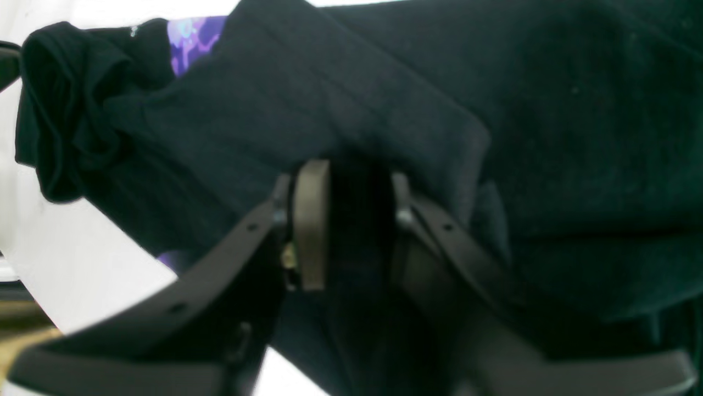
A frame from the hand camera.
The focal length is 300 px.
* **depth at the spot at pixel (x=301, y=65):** 0.126m
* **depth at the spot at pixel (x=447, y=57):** 0.111m
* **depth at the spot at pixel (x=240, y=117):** 0.137m
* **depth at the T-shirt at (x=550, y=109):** 0.099m
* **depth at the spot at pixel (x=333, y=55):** 0.122m
